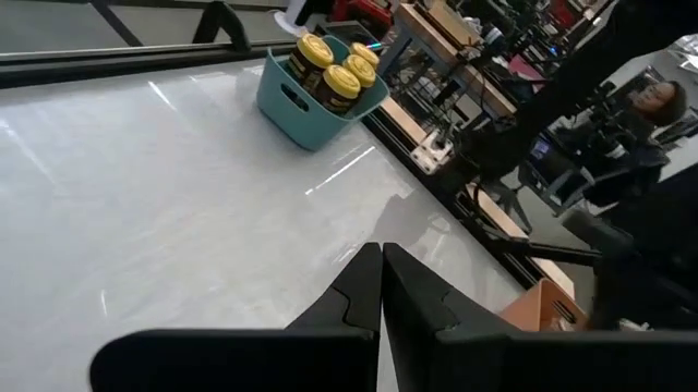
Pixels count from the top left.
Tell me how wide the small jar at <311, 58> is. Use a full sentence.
The width of the small jar at <311, 58> is 4.5 cm.
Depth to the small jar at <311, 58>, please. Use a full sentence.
The small jar at <311, 58> lies at roughly 44.0 cm from the camera.
